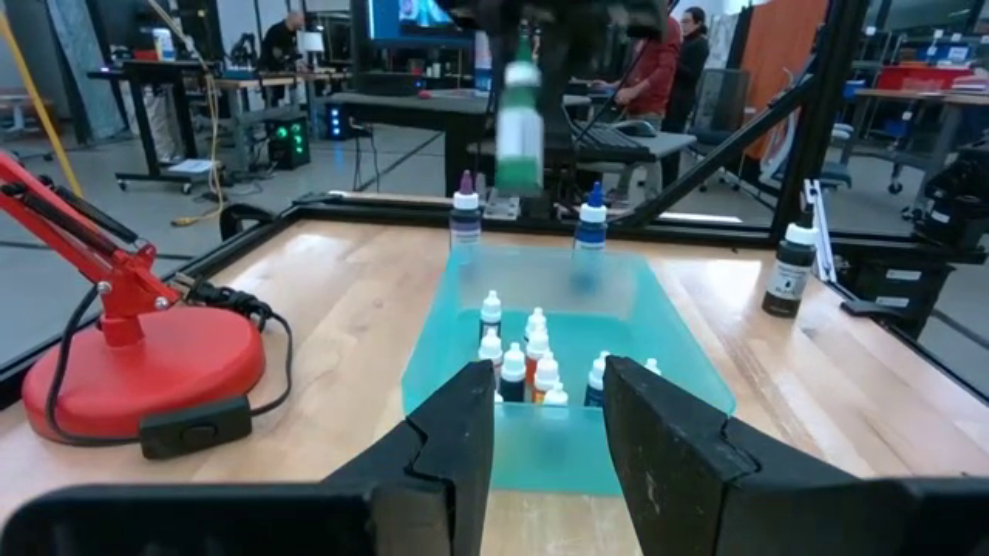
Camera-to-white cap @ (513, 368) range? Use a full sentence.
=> The z-distance from the camera to the white cap @ (513, 368) is 14 inches.
